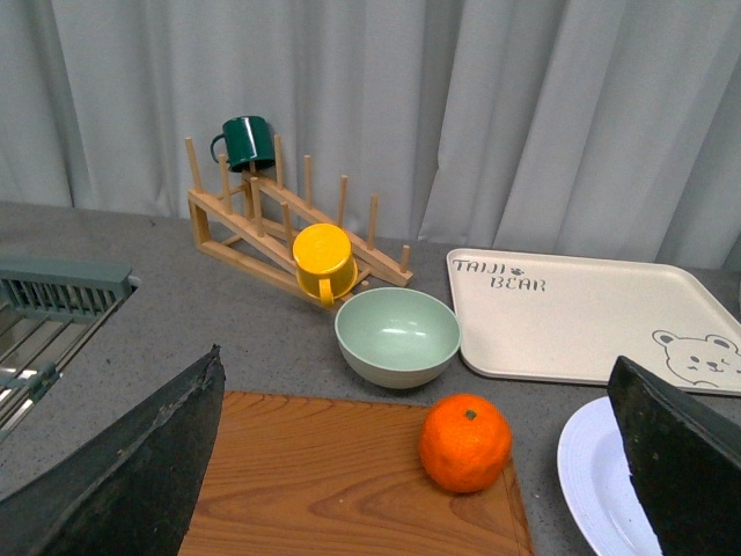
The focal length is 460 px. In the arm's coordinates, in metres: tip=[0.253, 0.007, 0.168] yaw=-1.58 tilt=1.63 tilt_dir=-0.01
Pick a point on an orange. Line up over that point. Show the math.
Orange: pixel (463, 443)
Spot straight below the gripper: below the picture
Offset right in the picture ≈ 0.070 m
Offset up in the picture ≈ 0.184 m
Picture right, in the arm's axes = (cos(yaw), sin(yaw)) = (cos(-1.58), sin(-1.58)) = (-0.009, -1.000)
Picture up, in the arm's axes = (-sin(yaw), cos(yaw)) = (1.000, -0.009)
Move = offset right × picture right + offset up × picture up = 0.070 × (-0.009, -1.000) + 0.184 × (1.000, -0.009) = (0.183, -0.072) m
Goal = tip + move = (0.253, 0.007) + (0.183, -0.072) = (0.436, -0.065) m
Distance to move = √(0.183² + (-0.072)²) = 0.197 m
Lined up before the move (within 0.02 m)? 0.197 ≥ 0.02, so no
